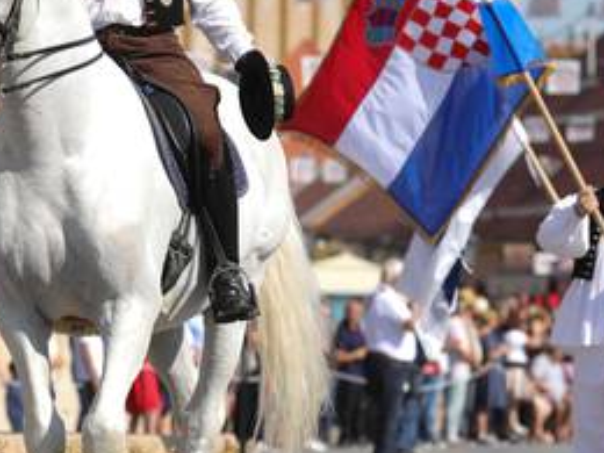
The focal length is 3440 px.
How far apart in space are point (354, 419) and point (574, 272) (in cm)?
2532

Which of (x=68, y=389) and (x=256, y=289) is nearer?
(x=256, y=289)

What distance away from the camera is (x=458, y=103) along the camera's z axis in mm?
21353

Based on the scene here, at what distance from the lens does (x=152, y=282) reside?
40.8 ft

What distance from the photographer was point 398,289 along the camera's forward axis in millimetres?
30986

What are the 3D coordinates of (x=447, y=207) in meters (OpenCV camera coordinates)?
(0.91, -0.12, 21.50)

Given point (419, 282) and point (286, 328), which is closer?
point (286, 328)

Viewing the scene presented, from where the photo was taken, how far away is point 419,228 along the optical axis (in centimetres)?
2150

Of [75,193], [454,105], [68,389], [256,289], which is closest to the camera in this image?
[75,193]

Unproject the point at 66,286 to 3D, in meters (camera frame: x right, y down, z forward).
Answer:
(-0.84, 0.22, 12.31)

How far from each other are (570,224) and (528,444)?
26.5 m

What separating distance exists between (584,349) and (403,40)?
4.02m

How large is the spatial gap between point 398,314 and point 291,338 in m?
15.7

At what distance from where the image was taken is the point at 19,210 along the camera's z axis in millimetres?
12212

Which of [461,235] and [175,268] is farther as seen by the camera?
[461,235]

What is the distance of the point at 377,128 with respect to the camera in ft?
71.0

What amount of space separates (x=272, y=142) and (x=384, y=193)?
717cm

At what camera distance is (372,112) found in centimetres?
2167

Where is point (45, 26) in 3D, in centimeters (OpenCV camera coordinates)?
(-91, -71, 1222)

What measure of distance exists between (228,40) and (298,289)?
6.51 feet

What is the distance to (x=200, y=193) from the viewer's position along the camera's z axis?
13136 mm

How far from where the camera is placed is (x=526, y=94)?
68.7ft

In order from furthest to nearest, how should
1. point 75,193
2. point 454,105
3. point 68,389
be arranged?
point 68,389 > point 454,105 > point 75,193
